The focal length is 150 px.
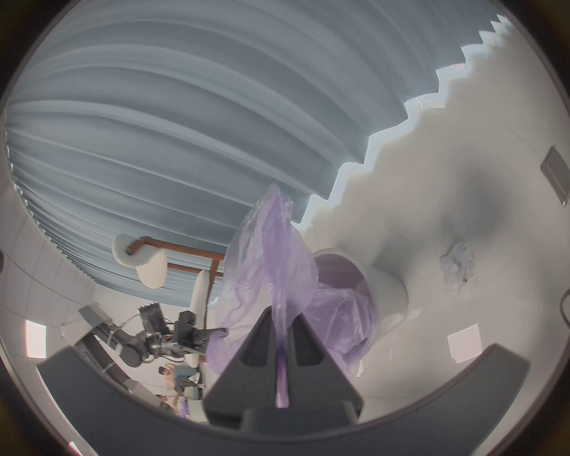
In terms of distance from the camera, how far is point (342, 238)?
55.9 cm

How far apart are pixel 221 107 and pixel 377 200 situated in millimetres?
603

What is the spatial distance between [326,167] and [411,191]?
14.04 inches

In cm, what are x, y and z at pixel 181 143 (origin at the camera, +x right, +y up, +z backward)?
(-40.0, 32.9, -48.4)

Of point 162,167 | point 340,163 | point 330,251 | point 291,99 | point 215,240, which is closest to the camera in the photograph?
point 330,251

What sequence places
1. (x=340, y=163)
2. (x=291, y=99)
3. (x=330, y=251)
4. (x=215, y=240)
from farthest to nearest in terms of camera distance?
(x=215, y=240), (x=340, y=163), (x=291, y=99), (x=330, y=251)

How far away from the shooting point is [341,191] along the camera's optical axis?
62.6cm

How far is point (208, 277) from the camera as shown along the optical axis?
1.814ft

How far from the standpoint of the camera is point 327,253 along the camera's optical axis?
0.988 ft

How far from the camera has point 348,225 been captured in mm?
550

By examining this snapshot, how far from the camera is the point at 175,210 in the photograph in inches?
28.48

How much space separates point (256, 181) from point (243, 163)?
97 millimetres

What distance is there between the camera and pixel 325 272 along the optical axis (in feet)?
1.111

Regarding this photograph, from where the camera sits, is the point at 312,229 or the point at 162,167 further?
the point at 312,229

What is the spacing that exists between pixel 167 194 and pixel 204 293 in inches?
19.02

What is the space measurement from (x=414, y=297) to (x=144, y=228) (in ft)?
4.126

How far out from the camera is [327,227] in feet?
2.123

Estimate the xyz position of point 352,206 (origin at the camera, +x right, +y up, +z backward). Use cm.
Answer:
(26.1, 8.4, -55.4)

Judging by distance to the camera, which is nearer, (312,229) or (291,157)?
(291,157)

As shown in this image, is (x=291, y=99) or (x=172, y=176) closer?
(x=291, y=99)

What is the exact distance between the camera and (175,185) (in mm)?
601

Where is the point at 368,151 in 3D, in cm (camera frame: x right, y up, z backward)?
(34.0, 31.1, -53.7)

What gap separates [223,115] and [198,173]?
0.248 metres
